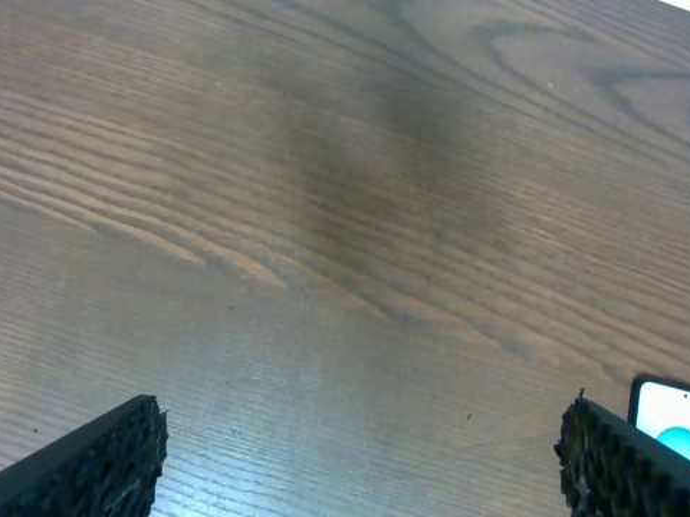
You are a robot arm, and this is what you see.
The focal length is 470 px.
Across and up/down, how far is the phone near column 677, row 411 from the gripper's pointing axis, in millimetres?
It's 229 millimetres to the right and 178 millimetres down.
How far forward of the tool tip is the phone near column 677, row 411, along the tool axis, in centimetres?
18.6 centimetres along the approach axis.
